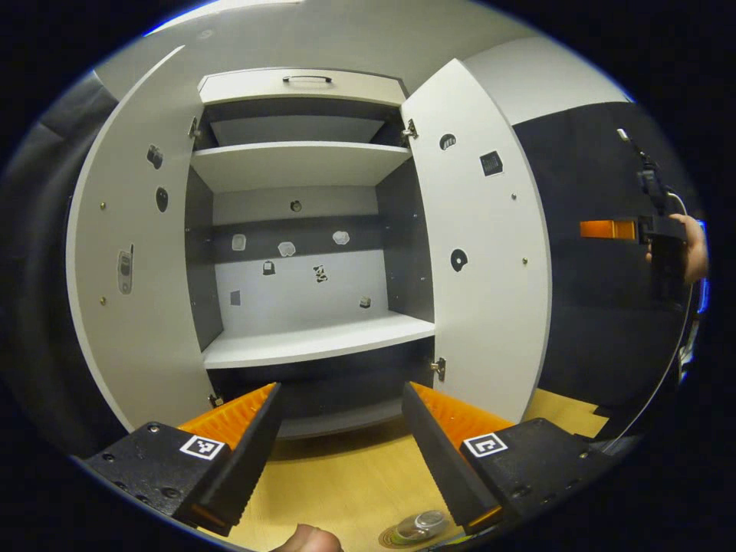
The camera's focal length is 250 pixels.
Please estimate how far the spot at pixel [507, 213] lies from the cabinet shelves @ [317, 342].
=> My estimate is 42.1 cm.
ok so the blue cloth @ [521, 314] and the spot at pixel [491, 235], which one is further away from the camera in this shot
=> There isn't a blue cloth in this view.
